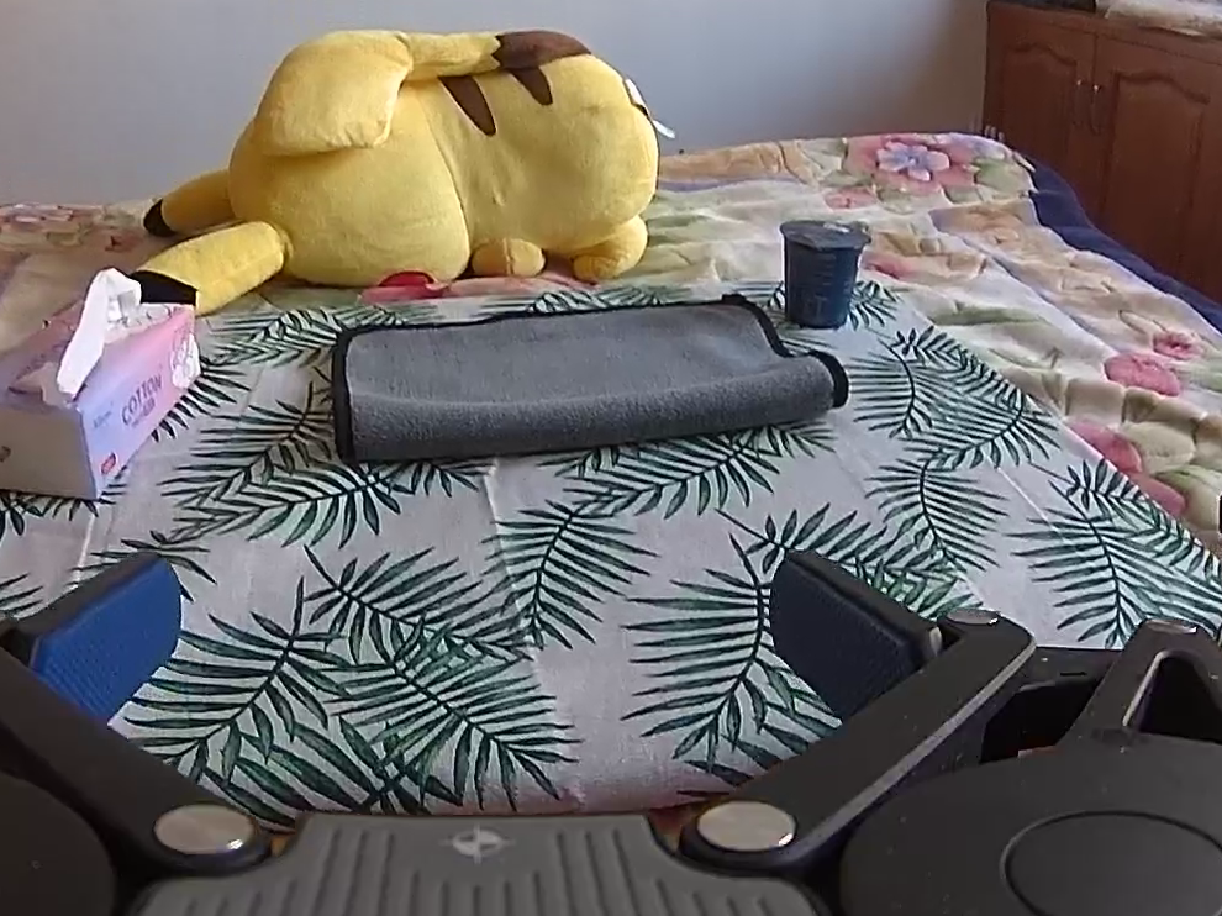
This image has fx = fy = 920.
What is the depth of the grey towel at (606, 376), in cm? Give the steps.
Physical size ≈ 28.9 cm
Endpoints: (335, 399), (831, 358)
Size in pixels = √((831 - 335)² + (399 - 358)²) = 498 px
Distance from the camera = focal length · physical size / size in pixels = 920 · 28.9 / 498 = 53.4 cm
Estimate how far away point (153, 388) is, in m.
0.519
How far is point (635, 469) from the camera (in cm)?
47.9
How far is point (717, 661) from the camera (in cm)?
33.7
